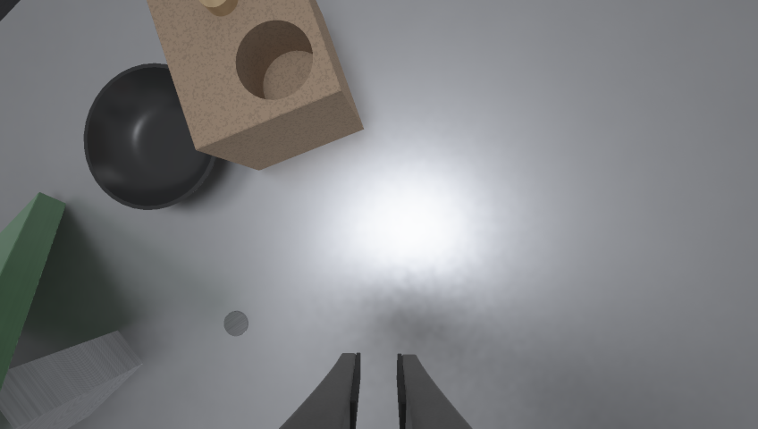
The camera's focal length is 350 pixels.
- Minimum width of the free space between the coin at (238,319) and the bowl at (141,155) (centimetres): 9
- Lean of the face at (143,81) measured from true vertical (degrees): 35
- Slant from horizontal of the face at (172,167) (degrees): 0
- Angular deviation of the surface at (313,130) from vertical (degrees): 0
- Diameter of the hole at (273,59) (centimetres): 4
